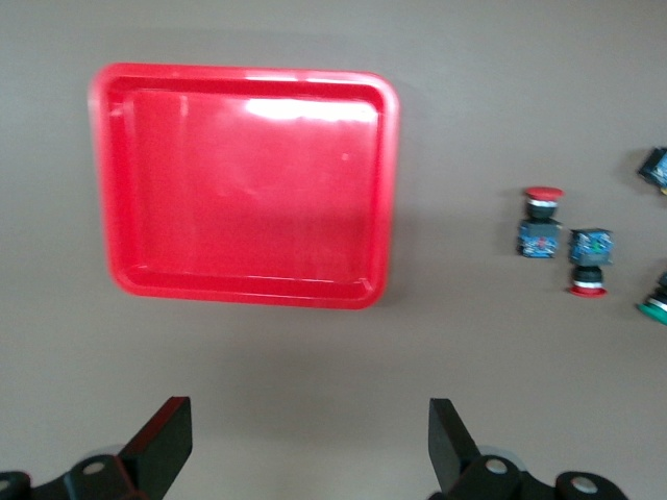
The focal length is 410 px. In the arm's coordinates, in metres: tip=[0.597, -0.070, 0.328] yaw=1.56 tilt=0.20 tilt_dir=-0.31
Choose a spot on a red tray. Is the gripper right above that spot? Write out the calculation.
Red tray: pixel (246, 188)
Where the gripper would land: (343, 229)
Offset right in the picture ~ -0.115 m
Offset up in the picture ~ 0.052 m
Picture right, in the arm's axes = (cos(yaw), sin(yaw)) = (cos(1.56), sin(1.56)) = (0.011, 1.000)
Picture up, in the arm's axes = (-sin(yaw), cos(yaw)) = (-1.000, 0.011)
Move = offset right * picture right + offset up * picture up = -0.115 * (0.011, 1.000) + 0.052 * (-1.000, 0.011) = (-0.053, -0.114) m
New position = tip + move = (0.597, -0.070) + (-0.053, -0.114) = (0.544, -0.184) m
Length of the move = sqrt((-0.053)**2 + (-0.114)**2) = 0.126 m
Lined up (within 0.02 m)? 0.126 >= 0.02, so no
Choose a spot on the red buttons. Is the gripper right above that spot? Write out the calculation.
Red buttons: pixel (542, 224)
Where the gripper would land: (343, 229)
Offset right in the picture ~ 0.223 m
Offset up in the picture ~ 0.009 m
Picture right, in the arm's axes = (cos(yaw), sin(yaw)) = (cos(1.56), sin(1.56)) = (0.011, 1.000)
Picture up, in the arm's axes = (-sin(yaw), cos(yaw)) = (-1.000, 0.011)
Move = offset right * picture right + offset up * picture up = 0.223 * (0.011, 1.000) + 0.009 * (-1.000, 0.011) = (-0.007, 0.223) m
New position = tip + move = (0.597, -0.070) + (-0.007, 0.223) = (0.590, 0.153) m
Length of the move = sqrt((-0.007)**2 + 0.223**2) = 0.223 m
Lined up (within 0.02 m)? 0.223 >= 0.02, so no
